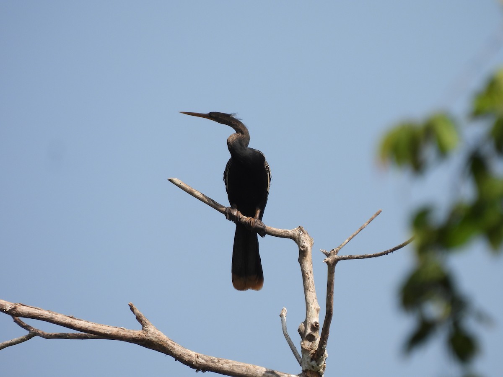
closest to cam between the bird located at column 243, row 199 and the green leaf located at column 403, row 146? The green leaf, it seems.
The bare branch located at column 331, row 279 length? 0.43 m.
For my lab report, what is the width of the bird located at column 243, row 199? Close to 0.13 m.
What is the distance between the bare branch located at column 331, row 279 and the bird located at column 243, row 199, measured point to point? Just about 0.75 m.
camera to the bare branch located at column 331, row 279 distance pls The bare branch located at column 331, row 279 sits about 2.13 m away.
